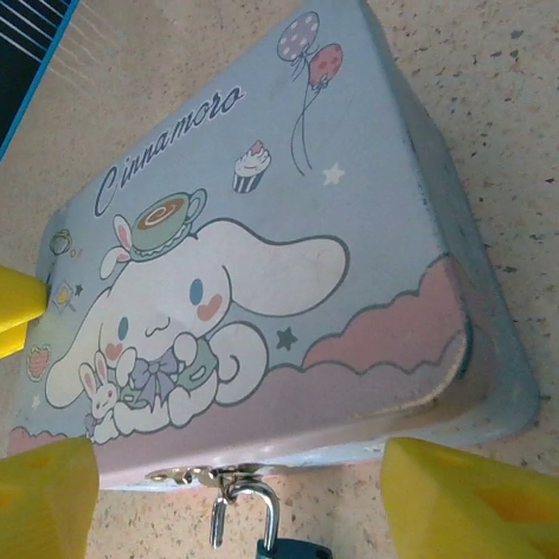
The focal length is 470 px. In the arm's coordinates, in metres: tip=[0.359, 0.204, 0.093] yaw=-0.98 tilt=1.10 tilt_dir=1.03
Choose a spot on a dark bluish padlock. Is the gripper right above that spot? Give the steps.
Dark bluish padlock: at (302, 551)
Spot straight below the gripper: (277, 467)
Offset right in the image ≈ -0.030 m (as if seen from straight overhead; perspective puts the point's pixel right of the landing spot)
Offset up in the image ≈ -0.018 m
Image right, in the arm's axes = (cos(yaw), sin(yaw)) = (cos(-0.98), sin(-0.98)) = (0.557, -0.830)
Image up, in the arm's axes = (-sin(yaw), cos(yaw)) = (0.830, 0.557)
Move = offset right × image right + offset up × image up = -0.030 × (0.557, -0.830) + (-0.018) × (0.830, 0.557) = (-0.032, 0.015) m
Target = tip + move = (0.359, 0.204) + (-0.032, 0.015) = (0.327, 0.219) m
Length of the move = √((-0.032)² + 0.015²) = 0.035 m
Lined up (within 0.02 m)? 0.035 ≥ 0.02, so no
